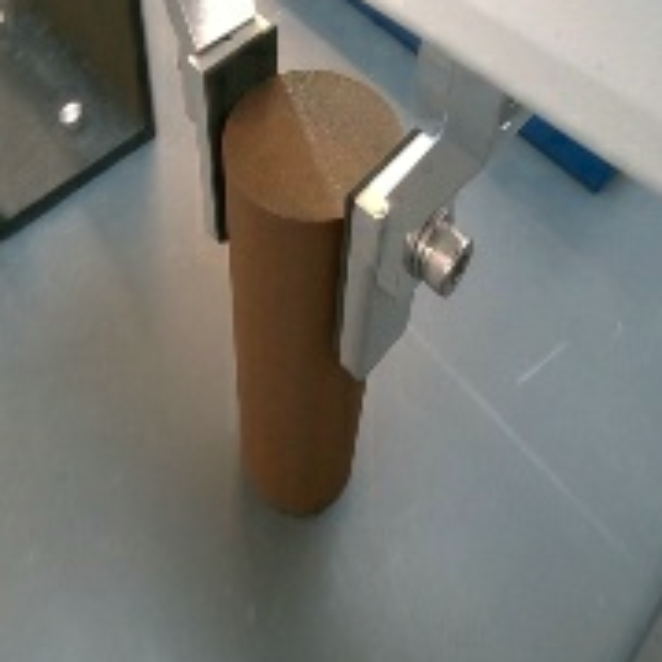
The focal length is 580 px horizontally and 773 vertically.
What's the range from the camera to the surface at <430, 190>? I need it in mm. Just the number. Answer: 113
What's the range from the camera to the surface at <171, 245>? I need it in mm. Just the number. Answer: 246
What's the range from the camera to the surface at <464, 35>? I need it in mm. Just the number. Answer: 80
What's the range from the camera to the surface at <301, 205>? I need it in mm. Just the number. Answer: 119
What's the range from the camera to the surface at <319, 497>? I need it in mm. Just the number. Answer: 189
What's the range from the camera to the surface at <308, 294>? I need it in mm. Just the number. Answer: 130
